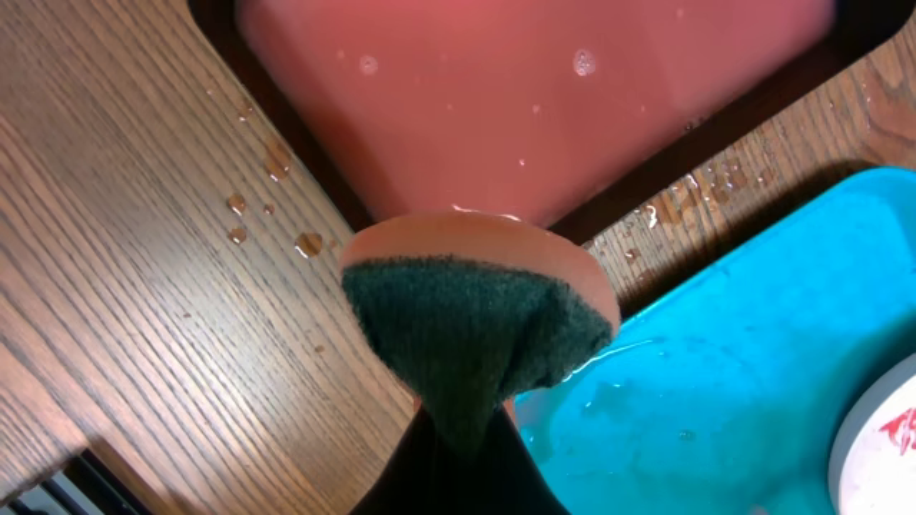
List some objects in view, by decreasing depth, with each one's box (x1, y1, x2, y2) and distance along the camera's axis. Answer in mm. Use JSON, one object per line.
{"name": "white round container", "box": [829, 355, 916, 515], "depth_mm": 296}
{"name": "blue plastic tray", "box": [517, 169, 916, 515], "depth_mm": 280}
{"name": "black tray", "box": [189, 0, 916, 243], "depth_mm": 238}

